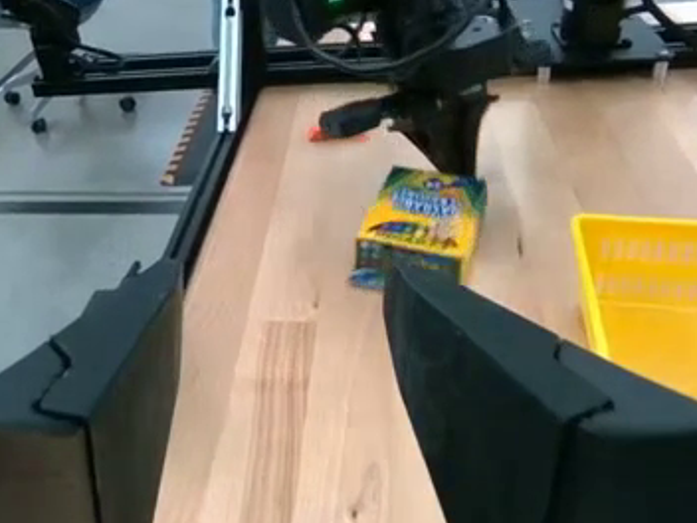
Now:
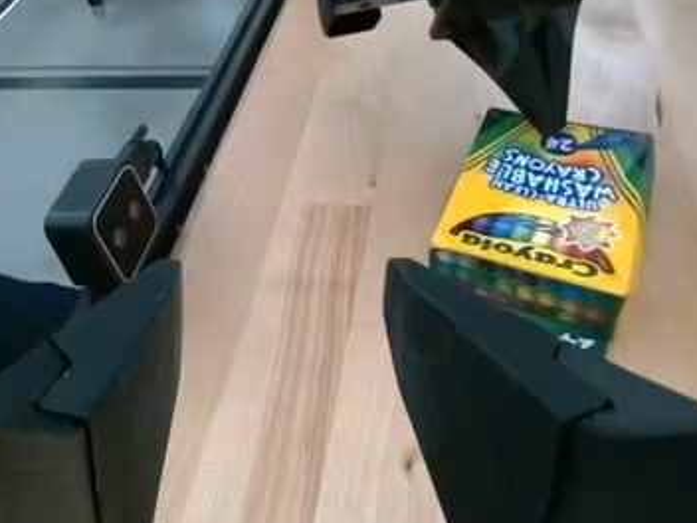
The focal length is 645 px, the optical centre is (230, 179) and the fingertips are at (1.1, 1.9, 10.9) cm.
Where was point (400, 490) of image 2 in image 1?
out of view
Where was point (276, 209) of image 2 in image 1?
[243, 325]
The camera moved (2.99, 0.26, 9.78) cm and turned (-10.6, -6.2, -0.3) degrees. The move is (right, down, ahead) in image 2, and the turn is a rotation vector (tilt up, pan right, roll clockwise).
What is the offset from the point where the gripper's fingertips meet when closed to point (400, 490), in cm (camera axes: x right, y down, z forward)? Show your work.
Match in image 1: out of view, so can't triangulate
Depth by eye ≈ 21.9 cm
Right of the camera = (x - centre x) × depth / focal length = (400 - 230) × 21.9 / 645 = 5.8 cm
Down from the camera = (y - centre y) × depth / focal length = (490 - 179) × 21.9 / 645 = 10.6 cm
Offset = (right, down, depth) - fingertips = (5.8, 10.6, 21.9) - (1.1, 1.9, 10.9) = (4.7, 8.7, 11.0) cm
Between the fingers? no
